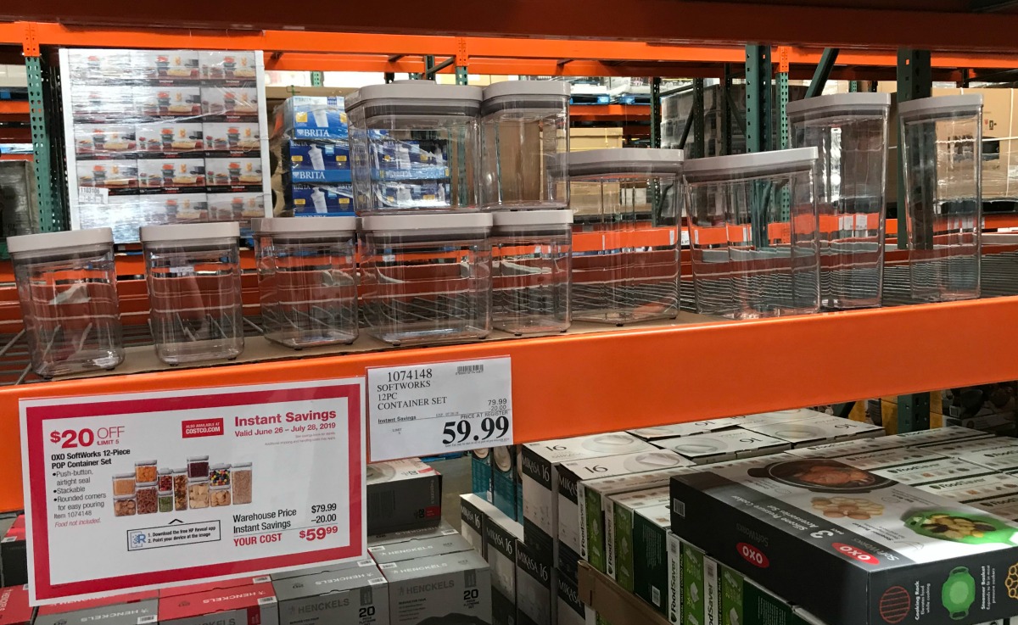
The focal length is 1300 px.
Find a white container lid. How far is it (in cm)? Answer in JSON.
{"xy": [752, 163], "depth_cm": 146.0}
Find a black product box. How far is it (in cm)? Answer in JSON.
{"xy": [402, 496], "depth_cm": 225.9}
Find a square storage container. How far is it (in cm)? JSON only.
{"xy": [847, 192], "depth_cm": 157.4}
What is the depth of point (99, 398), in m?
1.239
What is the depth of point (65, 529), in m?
1.255
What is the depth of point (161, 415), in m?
1.255
